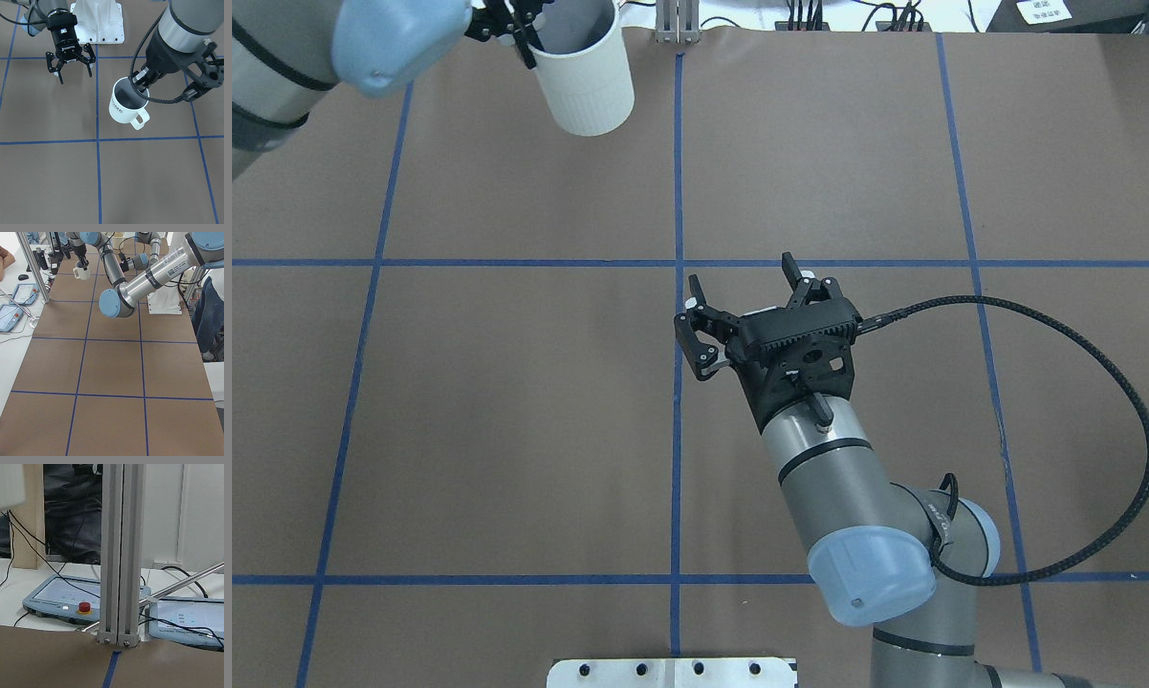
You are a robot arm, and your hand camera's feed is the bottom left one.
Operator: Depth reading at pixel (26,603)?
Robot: 102.1 cm
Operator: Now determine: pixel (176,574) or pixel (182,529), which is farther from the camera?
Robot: Pixel (182,529)
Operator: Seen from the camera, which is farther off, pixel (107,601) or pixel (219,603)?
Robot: Pixel (219,603)
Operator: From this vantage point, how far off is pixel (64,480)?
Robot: 162.1 cm
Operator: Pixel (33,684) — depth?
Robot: 58.0 cm
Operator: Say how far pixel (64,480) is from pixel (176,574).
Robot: 61.5 cm
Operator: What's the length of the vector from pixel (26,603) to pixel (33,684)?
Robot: 46.1 cm
